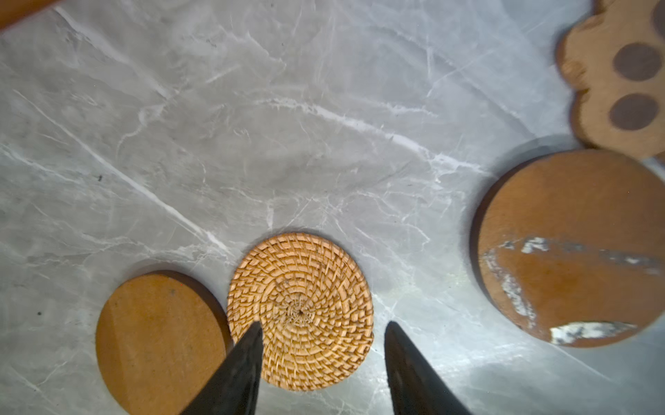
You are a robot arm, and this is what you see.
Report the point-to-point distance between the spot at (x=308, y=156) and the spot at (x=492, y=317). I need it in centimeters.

15.8

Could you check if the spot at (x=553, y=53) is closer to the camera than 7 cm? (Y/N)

N

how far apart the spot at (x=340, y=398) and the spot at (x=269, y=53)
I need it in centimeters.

23.9

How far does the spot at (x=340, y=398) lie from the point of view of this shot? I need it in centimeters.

16.9

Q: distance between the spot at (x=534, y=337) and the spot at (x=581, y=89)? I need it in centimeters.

14.6

